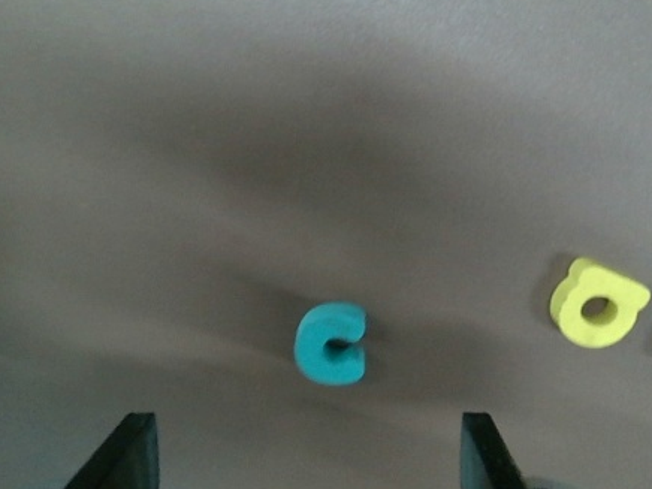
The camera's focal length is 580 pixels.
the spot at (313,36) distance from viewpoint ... 15.1 cm
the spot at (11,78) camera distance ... 15.5 cm
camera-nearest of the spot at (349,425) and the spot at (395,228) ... the spot at (395,228)
